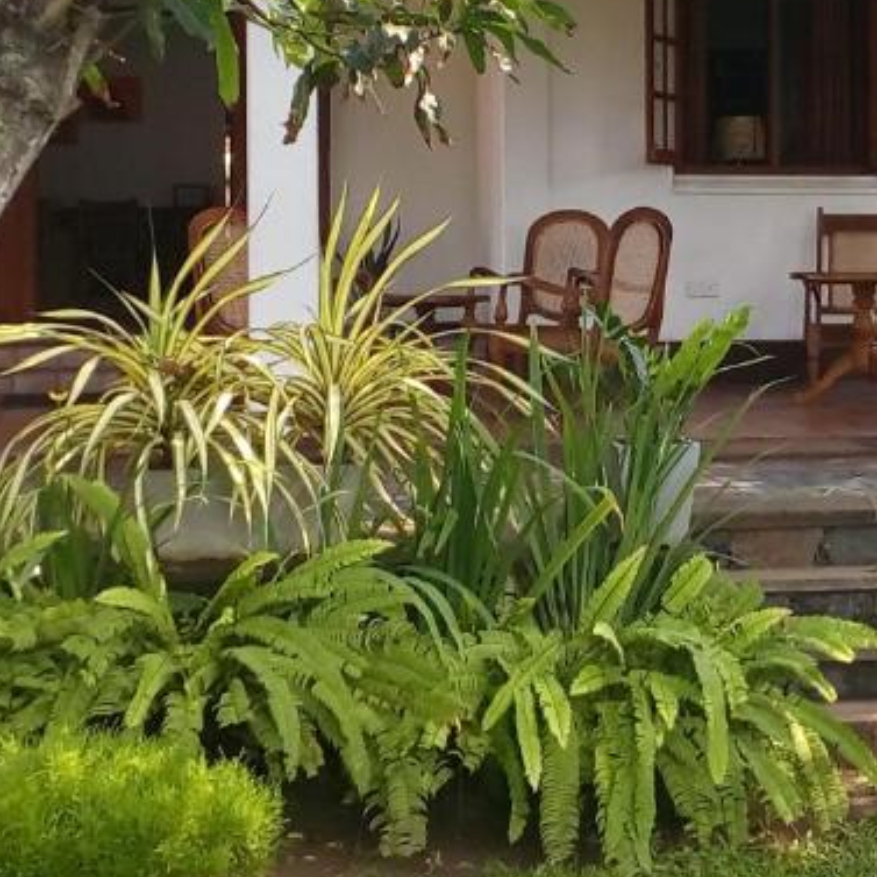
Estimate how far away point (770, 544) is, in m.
5.254
